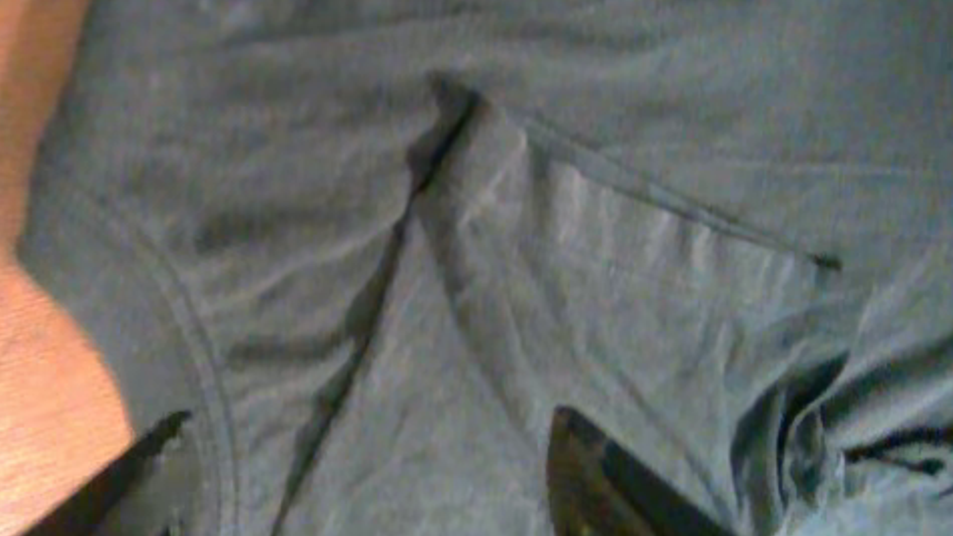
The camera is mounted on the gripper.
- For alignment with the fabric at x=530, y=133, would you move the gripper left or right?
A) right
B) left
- A
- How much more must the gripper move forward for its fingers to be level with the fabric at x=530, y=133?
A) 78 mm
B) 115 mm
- B
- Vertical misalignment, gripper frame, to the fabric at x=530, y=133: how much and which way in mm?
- 7 mm up
